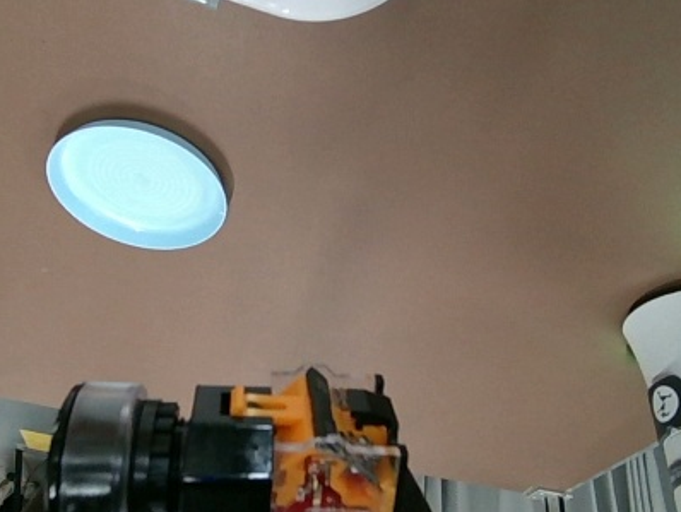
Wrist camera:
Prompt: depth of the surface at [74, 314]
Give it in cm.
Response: approx. 89.9 cm

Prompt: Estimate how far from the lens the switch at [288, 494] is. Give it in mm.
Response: approx. 126 mm

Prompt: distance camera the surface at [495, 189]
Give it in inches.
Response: approx. 25.1 in

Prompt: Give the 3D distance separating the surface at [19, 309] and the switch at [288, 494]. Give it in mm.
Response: approx. 892 mm

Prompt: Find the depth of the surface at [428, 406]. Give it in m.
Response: approx. 1.037 m

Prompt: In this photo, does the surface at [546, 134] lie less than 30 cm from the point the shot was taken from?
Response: no

